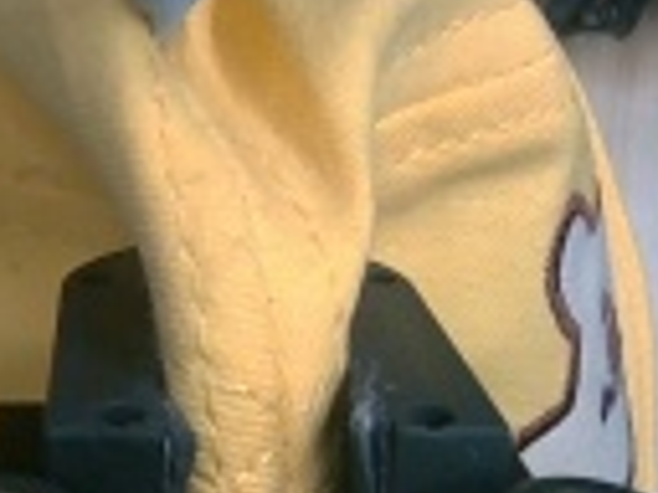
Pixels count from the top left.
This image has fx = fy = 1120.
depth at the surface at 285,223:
9.4 cm
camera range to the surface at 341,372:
9.2 cm
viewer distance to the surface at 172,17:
9.2 cm
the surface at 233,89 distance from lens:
10.1 cm
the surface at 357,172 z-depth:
10.1 cm
